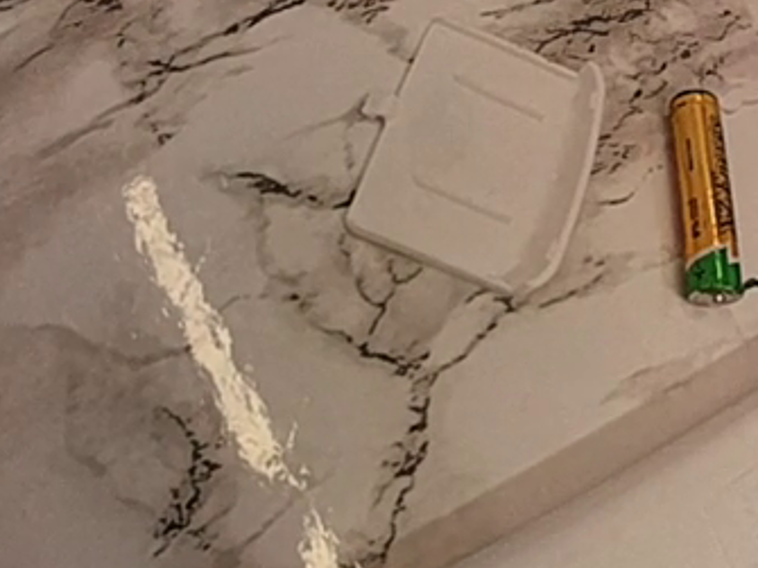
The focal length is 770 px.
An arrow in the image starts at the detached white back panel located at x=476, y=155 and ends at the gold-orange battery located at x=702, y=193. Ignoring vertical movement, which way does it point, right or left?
right
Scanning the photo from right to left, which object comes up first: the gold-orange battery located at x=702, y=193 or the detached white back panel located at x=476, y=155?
the gold-orange battery
